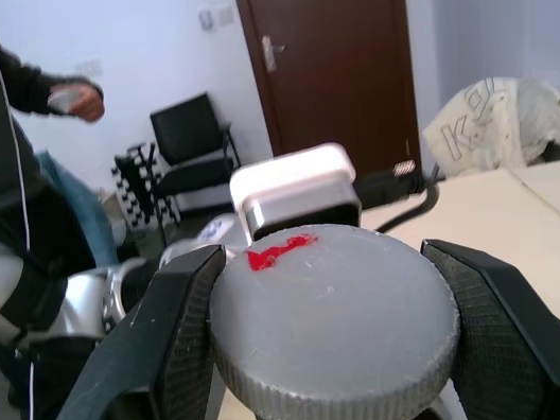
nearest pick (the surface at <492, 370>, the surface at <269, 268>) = surface at <492, 370>
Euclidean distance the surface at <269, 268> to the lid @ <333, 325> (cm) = 2.2
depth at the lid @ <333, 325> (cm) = 7.8
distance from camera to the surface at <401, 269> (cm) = 9.0
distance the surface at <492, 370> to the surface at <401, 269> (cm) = 2.8
